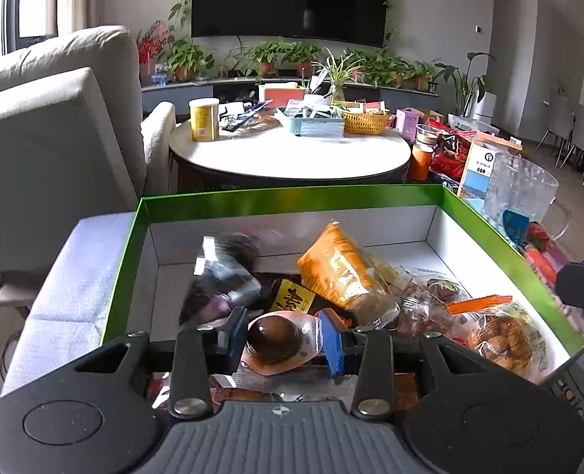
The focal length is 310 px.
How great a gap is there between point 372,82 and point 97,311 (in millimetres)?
2601

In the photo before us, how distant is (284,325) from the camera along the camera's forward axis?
13.5 centimetres

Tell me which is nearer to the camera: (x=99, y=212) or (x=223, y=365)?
(x=223, y=365)

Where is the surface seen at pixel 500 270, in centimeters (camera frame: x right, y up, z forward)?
(17.1, -2.6, 21.4)

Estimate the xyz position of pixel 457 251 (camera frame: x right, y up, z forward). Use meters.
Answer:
(0.158, -0.014, 0.270)

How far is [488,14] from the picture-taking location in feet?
7.386

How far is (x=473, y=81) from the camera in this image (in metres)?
2.400

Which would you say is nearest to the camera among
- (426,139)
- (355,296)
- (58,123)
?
(355,296)

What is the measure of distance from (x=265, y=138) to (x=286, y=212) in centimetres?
66.8

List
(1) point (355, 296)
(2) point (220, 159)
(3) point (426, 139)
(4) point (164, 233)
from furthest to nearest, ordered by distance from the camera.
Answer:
(3) point (426, 139) → (2) point (220, 159) → (4) point (164, 233) → (1) point (355, 296)

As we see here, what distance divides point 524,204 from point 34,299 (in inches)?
39.76

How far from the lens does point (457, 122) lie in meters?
2.521

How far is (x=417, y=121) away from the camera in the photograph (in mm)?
2353

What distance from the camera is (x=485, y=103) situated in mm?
2526

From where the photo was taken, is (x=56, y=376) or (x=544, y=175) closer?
(x=56, y=376)

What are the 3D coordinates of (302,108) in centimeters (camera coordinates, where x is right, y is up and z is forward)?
(3.3, 39.2, 90.6)

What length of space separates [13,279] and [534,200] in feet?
3.623

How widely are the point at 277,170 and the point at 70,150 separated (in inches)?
17.10

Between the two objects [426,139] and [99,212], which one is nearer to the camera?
[99,212]

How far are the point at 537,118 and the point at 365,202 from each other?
4.688 metres

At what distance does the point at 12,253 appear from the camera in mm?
521

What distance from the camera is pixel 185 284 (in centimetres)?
24.6

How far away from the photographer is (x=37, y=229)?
0.482 meters
